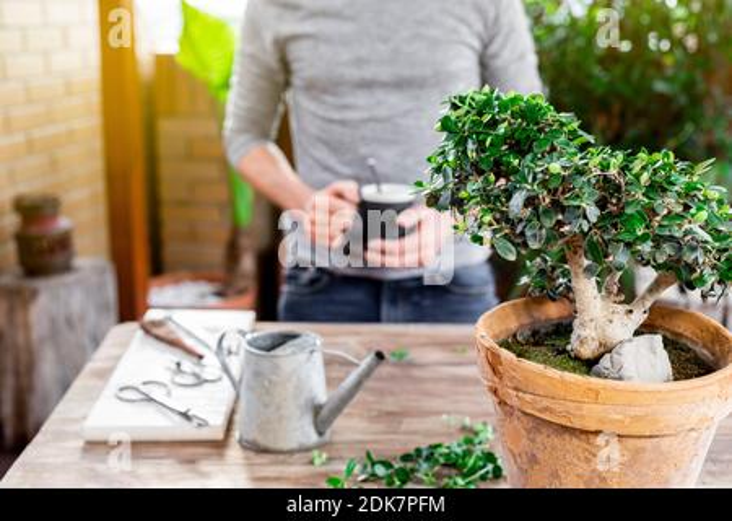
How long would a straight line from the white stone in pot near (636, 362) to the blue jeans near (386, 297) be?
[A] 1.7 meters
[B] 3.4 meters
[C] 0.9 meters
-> [C] 0.9 meters
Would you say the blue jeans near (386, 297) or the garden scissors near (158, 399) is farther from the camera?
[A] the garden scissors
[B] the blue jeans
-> [B] the blue jeans
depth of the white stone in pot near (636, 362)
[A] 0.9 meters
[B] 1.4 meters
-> [B] 1.4 meters
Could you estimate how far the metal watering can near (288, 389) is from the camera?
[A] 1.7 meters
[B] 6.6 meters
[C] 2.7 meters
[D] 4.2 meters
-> [A] 1.7 meters
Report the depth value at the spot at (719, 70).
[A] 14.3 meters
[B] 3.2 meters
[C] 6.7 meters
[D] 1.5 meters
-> [B] 3.2 meters
